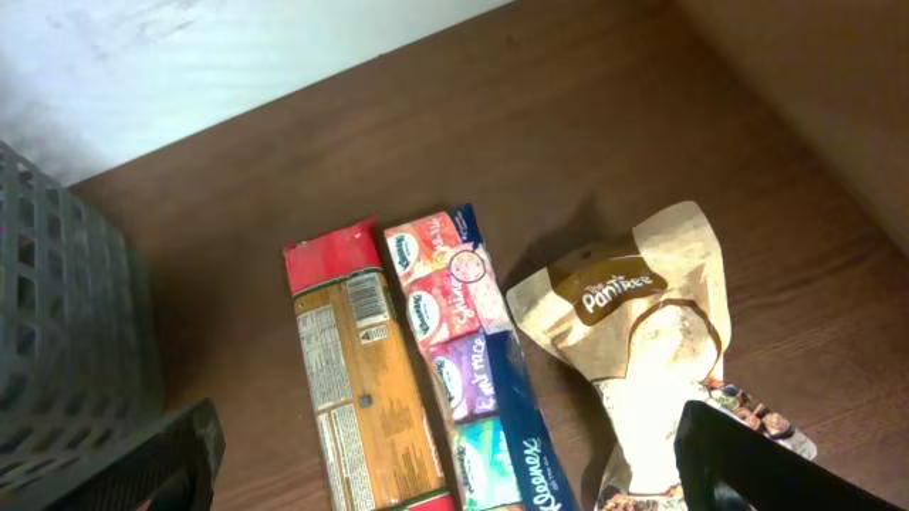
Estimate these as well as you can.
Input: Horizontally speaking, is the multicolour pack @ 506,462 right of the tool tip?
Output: Yes.
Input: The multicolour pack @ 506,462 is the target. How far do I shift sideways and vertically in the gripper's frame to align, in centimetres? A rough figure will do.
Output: Right by 3 centimetres; down by 16 centimetres.
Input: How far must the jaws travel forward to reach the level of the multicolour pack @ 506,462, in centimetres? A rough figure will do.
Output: 13 centimetres.
